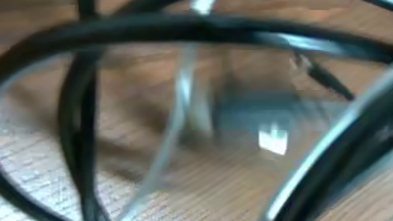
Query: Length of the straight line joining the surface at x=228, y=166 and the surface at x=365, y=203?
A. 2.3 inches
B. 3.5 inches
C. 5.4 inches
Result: C
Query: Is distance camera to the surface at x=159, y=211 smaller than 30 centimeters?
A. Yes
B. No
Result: A
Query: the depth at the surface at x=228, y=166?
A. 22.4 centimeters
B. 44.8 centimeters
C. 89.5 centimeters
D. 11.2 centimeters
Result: A
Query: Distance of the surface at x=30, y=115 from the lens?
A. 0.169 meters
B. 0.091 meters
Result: A
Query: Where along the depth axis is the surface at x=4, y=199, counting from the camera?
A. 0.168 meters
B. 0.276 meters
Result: A
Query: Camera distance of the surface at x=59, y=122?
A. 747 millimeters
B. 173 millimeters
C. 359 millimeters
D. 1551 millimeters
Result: B
